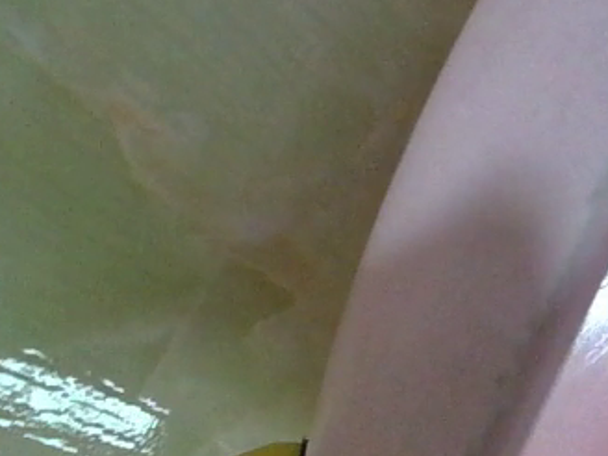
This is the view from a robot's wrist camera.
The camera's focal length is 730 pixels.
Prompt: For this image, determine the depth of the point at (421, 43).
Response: ~0.105 m.

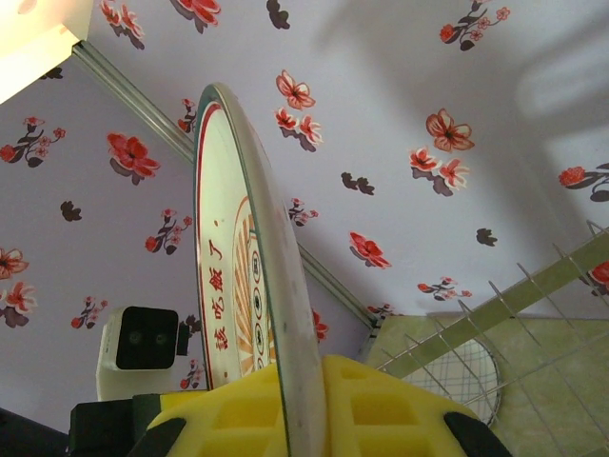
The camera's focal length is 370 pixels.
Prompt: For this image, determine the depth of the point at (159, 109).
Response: ~0.802 m.

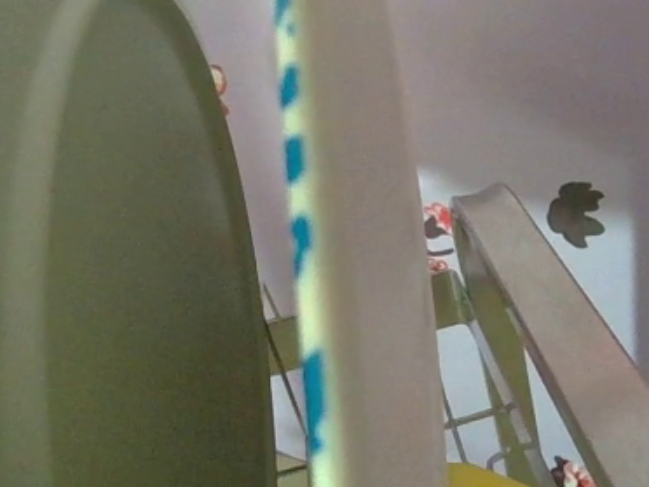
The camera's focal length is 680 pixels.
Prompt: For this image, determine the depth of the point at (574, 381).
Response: ~0.152 m.

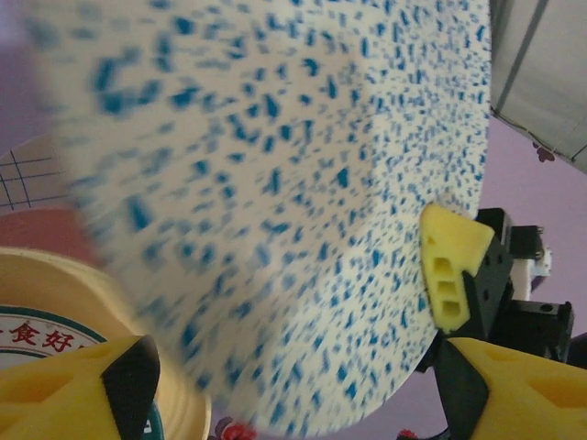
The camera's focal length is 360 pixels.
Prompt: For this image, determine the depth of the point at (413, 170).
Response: ~0.167 m.

